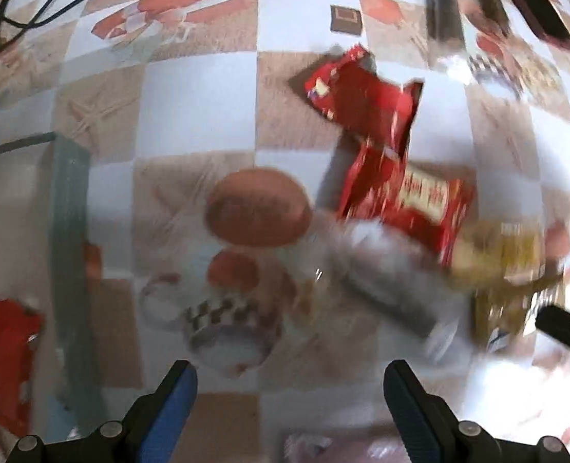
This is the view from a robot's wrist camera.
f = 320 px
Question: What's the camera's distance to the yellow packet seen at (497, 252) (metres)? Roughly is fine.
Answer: 0.15m

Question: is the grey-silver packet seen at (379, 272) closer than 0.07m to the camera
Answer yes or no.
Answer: no

